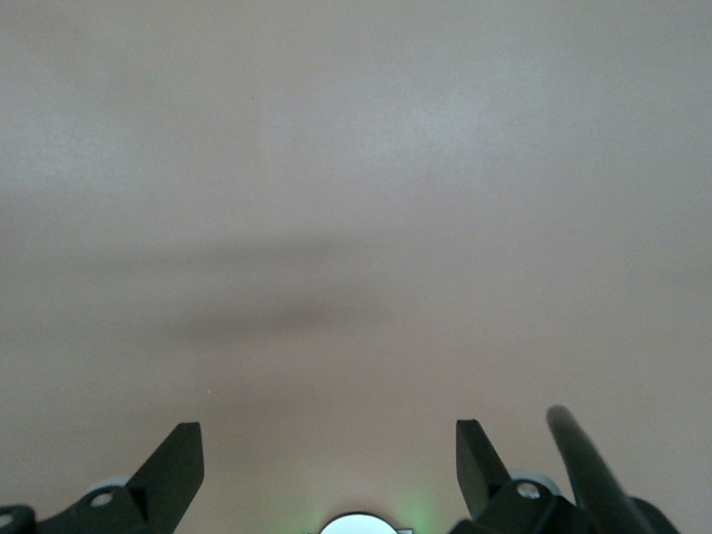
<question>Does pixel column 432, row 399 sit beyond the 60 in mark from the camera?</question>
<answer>no</answer>
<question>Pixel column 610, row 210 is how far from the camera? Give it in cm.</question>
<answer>61.2 cm from the camera.</answer>
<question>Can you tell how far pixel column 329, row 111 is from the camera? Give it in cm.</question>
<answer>Roughly 58.9 cm.</answer>
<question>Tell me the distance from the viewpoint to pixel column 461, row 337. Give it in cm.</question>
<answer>65.5 cm, roughly.</answer>
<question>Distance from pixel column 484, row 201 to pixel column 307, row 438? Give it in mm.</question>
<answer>459 mm or so.</answer>
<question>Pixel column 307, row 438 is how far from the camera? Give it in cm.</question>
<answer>Estimated at 69.1 cm.</answer>
